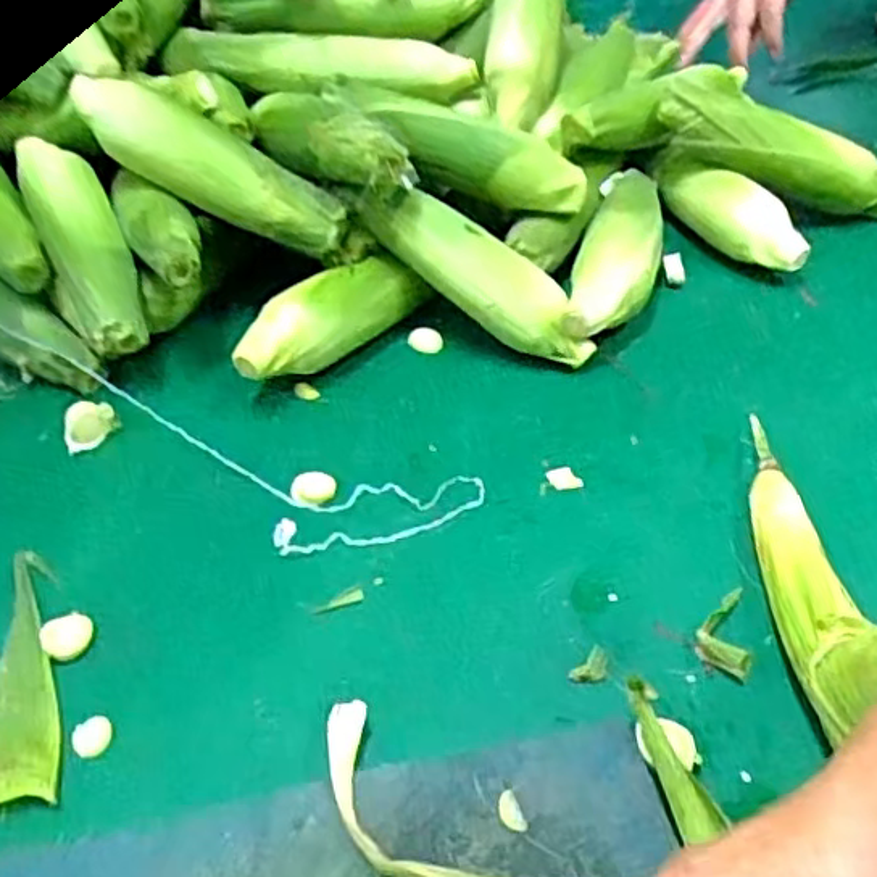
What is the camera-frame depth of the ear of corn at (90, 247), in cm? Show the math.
Edge pixels: (43, 140), (113, 359)
Real size across the line of sight ≈ 16.8 cm
Size in pixels = √((113 - 43)² + (359 - 140)²) = 230 px
Focal length ≈ 910 px
Depth = focal length × real size / size in pixels = 910 × 16.8 / 230 = 66.5 cm
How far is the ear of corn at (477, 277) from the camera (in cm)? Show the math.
Edge pixels: (371, 193), (584, 364)
Real size across the line of sight ≈ 20.0 cm
Size in pixels = √((584 - 371)² + (364 - 193)²) = 273 px
Depth = focal length × real size / size in pixels = 910 × 20.0 / 273 = 66.7 cm
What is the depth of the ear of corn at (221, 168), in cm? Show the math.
Edge pixels: (68, 91), (364, 249)
Real size across the line of sight ≈ 24.9 cm
Size in pixels = √((364 - 68)² + (249 - 91)²) = 336 px
Depth = focal length × real size / size in pixels = 910 × 24.9 / 336 = 67.4 cm
